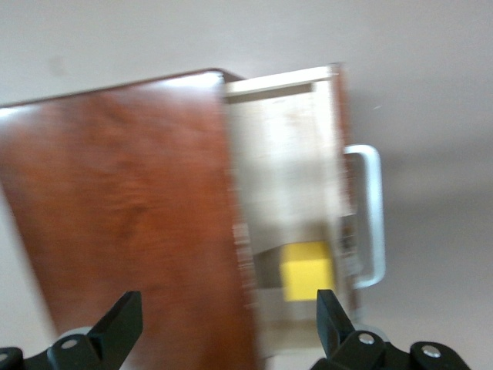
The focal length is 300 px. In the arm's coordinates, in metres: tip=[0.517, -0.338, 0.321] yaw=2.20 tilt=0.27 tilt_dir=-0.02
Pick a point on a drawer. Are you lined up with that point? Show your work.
Drawer: at (285, 177)
Going straight down, the gripper lands at: (266, 194)
Offset right in the picture: about 0.021 m
Offset up in the picture: about 0.019 m
Picture right, in the arm's axes = (cos(yaw), sin(yaw)) = (cos(2.20), sin(2.20)) = (-0.589, 0.808)
Picture up, in the arm's axes = (-sin(yaw), cos(yaw)) = (-0.808, -0.589)
Move = offset right * picture right + offset up * picture up = 0.021 * (-0.589, 0.808) + 0.019 * (-0.808, -0.589) = (-0.028, 0.006) m
Target = tip + move = (0.517, -0.338) + (-0.028, 0.006) = (0.489, -0.332) m
Length of the move = sqrt((-0.028)^2 + 0.006^2) = 0.029 m
Lined up (within 0.02 m)? 0.029 >= 0.02, so no
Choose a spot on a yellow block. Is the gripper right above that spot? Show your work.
Yellow block: at (307, 270)
Going straight down, the gripper lands at: (266, 194)
Offset right in the picture: about 0.047 m
Offset up in the picture: about -0.061 m
Picture right, in the arm's axes = (cos(yaw), sin(yaw)) = (cos(2.20), sin(2.20)) = (-0.589, 0.808)
Picture up, in the arm's axes = (-sin(yaw), cos(yaw)) = (-0.808, -0.589)
Move = offset right * picture right + offset up * picture up = 0.047 * (-0.589, 0.808) + (-0.061) * (-0.808, -0.589) = (0.022, 0.074) m
Target = tip + move = (0.517, -0.338) + (0.022, 0.074) = (0.539, -0.264) m
Length of the move = sqrt(0.022^2 + 0.074^2) = 0.077 m
Lined up (within 0.02 m)? 0.077 >= 0.02, so no
